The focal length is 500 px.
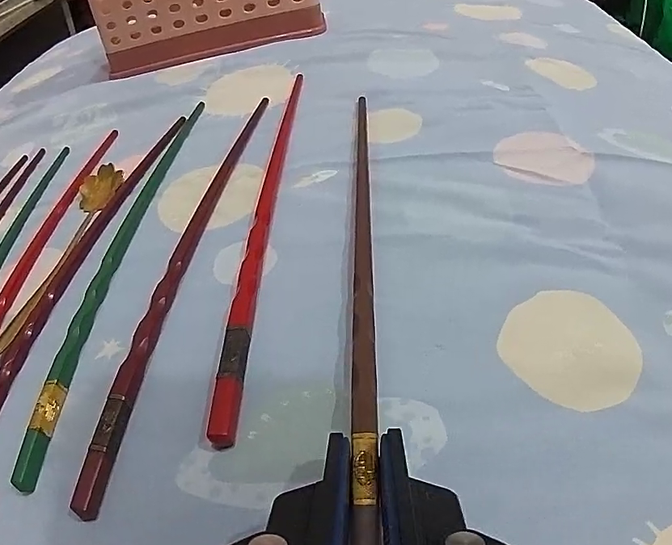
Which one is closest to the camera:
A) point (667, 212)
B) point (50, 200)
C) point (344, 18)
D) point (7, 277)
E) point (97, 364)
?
point (97, 364)

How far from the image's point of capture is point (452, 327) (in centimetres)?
15.5

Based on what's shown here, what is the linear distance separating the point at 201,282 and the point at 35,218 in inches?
5.13

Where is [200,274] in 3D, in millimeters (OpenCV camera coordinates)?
(-52, 0, 187)

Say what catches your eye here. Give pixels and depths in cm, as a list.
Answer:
- brown chopstick (361,285): 16.9 cm
- counter (567,235): 17.9 cm

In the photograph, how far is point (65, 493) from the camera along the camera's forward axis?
5.01 inches

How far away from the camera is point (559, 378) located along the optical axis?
5.41 inches

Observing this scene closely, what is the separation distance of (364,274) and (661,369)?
10.5cm

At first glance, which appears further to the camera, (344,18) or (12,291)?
(344,18)

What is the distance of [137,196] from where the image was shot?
23.4 centimetres

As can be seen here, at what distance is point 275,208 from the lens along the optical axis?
21.0 cm

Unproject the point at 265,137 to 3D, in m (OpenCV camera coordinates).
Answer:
(-0.037, -0.071, 0.255)

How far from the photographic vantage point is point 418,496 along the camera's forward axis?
8.6cm

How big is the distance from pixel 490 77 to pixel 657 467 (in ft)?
0.796

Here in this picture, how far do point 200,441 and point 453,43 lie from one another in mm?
312

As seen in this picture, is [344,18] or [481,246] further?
[344,18]

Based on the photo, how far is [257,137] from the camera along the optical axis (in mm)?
256

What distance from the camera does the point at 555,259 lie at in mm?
171
